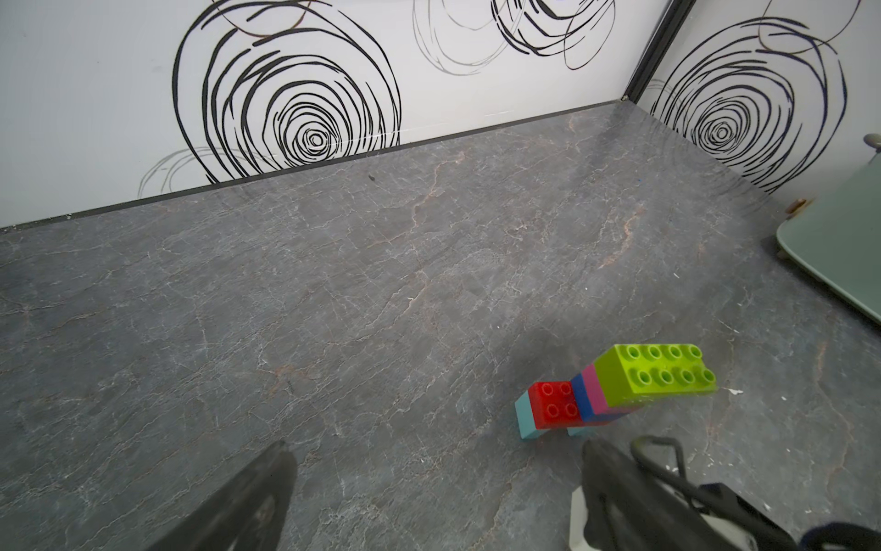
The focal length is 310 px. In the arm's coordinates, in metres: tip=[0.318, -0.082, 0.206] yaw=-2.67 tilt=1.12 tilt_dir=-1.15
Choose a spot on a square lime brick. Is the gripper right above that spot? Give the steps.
Square lime brick: at (640, 372)
Spot straight below the gripper: (412, 500)
Error right in the picture ≈ 0.141 m
Error up in the picture ≈ 0.058 m
Picture right, in the arm's axes = (cos(yaw), sin(yaw)) = (cos(-2.67), sin(-2.67)) = (-0.891, -0.454)
Picture up, in the arm's axes = (-sin(yaw), cos(yaw)) = (0.454, -0.891)
Move = error right × picture right + error up × picture up = 0.141 × (-0.891, -0.454) + 0.058 × (0.454, -0.891) = (-0.099, -0.116) m
Target = tip + move = (0.318, -0.082) + (-0.099, -0.116) = (0.219, -0.198) m
Distance to move = √((-0.099)² + (-0.116)²) = 0.153 m
Lined up (within 0.02 m)? 0.153 ≥ 0.02, so no
